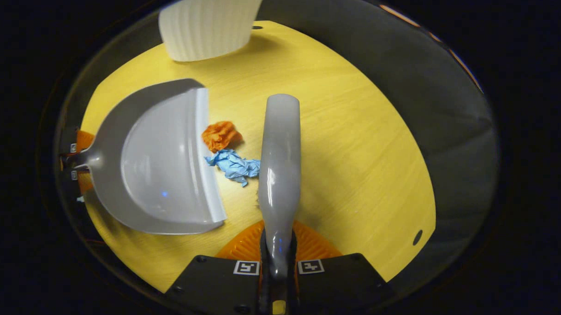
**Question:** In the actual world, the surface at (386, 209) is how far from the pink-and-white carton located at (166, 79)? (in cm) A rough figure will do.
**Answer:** No pink-and-white carton in this image

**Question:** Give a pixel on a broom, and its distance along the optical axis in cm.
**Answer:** (280, 165), 10 cm

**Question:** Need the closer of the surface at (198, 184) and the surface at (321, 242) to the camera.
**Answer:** surface at (321, 242)

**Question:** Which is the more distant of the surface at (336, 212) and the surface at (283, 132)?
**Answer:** surface at (336, 212)

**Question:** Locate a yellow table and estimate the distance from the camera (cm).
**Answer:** (351, 165), 19 cm

